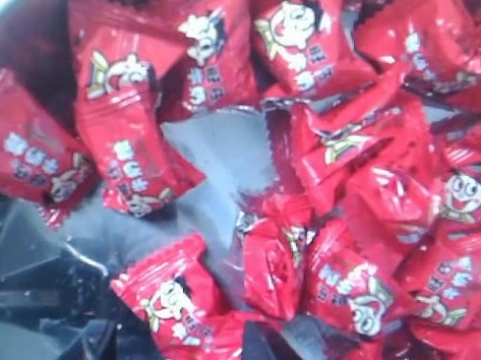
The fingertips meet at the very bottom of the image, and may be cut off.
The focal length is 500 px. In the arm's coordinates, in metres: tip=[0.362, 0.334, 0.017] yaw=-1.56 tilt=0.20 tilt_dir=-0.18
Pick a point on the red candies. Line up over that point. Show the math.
Red candies: at (171, 306)
Where the gripper would land: (180, 330)
Gap right in the picture ≈ -0.003 m
Gap up in the picture ≈ 0.006 m
Picture right, in the arm's axes = (cos(yaw), sin(yaw)) = (cos(-1.56), sin(-1.56)) = (0.011, -1.000)
Picture up, in the arm's axes = (-sin(yaw), cos(yaw)) = (1.000, 0.011)
Move = gap right × picture right + gap up × picture up = -0.003 × (0.011, -1.000) + 0.006 × (1.000, 0.011) = (0.006, 0.003) m
Goal = tip + move = (0.362, 0.334) + (0.006, 0.003) = (0.368, 0.337) m
Distance to move = √(0.006² + 0.003²) = 0.007 m
Already lined up (within 0.02 m)? 0.007 < 0.02, so yes
